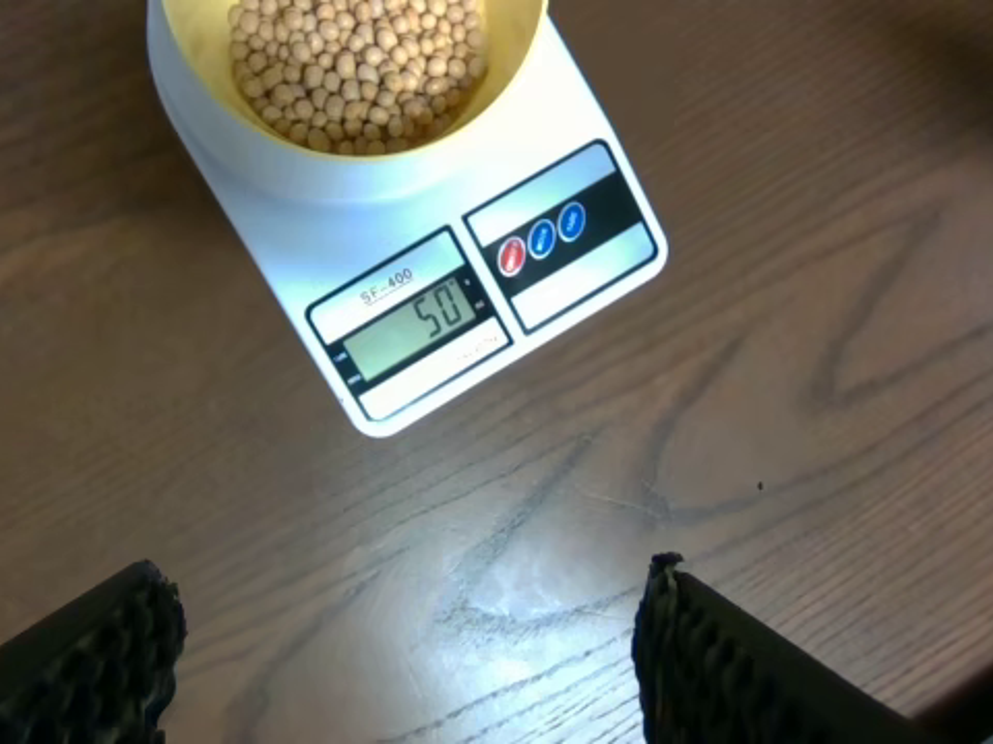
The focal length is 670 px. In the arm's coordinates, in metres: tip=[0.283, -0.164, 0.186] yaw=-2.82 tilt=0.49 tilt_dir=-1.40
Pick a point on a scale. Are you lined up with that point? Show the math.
Scale: at (580, 125)
Spot straight below the gripper: (373, 463)
Error right in the picture ≈ 0.080 m
Error up in the picture ≈ 0.140 m
Picture right, in the arm's axes = (cos(yaw), sin(yaw)) = (cos(-2.82), sin(-2.82)) = (-0.949, -0.316)
Picture up, in the arm's axes = (-sin(yaw), cos(yaw)) = (0.316, -0.949)
Move = error right * picture right + error up * picture up = 0.080 * (-0.949, -0.316) + 0.140 * (0.316, -0.949) = (-0.032, -0.158) m
Goal = tip + move = (0.283, -0.164) + (-0.032, -0.158) = (0.251, -0.322) m
Length of the move = sqrt((-0.032)^2 + (-0.158)^2) = 0.161 m
Lined up (within 0.02 m)? 0.161 >= 0.02, so no
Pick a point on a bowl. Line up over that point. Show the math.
Bowl: at (518, 56)
Spot straight below the gripper: (373, 463)
Error right in the picture ≈ 0.041 m
Error up in the picture ≈ 0.138 m
Picture right, in the arm's axes = (cos(yaw), sin(yaw)) = (cos(-2.82), sin(-2.82)) = (-0.949, -0.316)
Picture up, in the arm's axes = (-sin(yaw), cos(yaw)) = (0.316, -0.949)
Move = error right * picture right + error up * picture up = 0.041 * (-0.949, -0.316) + 0.138 * (0.316, -0.949) = (0.005, -0.144) m
Goal = tip + move = (0.283, -0.164) + (0.005, -0.144) = (0.288, -0.308) m
Length of the move = sqrt(0.005^2 + (-0.144)^2) = 0.144 m
Already lined up (within 0.02 m)? 0.144 >= 0.02, so no
